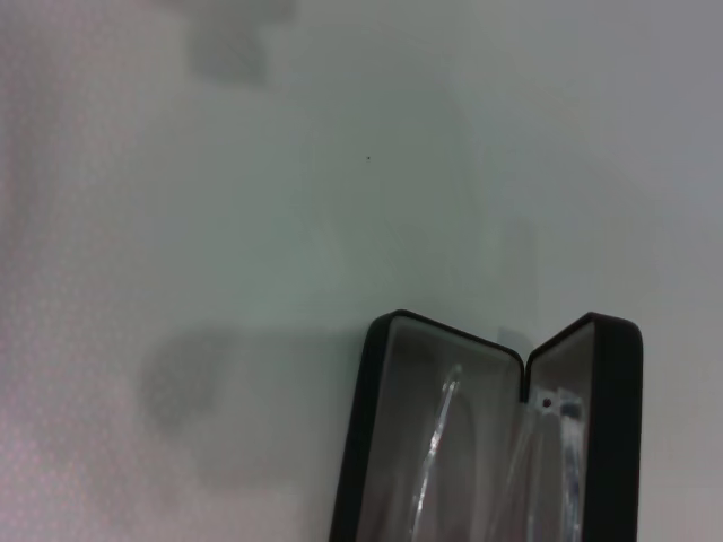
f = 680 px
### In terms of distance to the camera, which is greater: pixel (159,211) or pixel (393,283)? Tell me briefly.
Pixel (393,283) is the farther one.

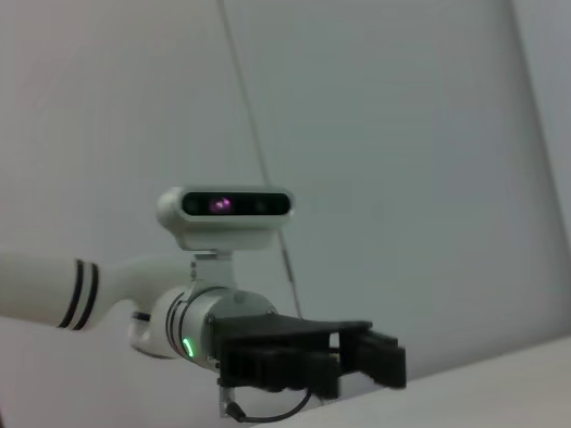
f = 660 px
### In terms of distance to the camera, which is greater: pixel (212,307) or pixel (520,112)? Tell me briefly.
Pixel (520,112) is the farther one.

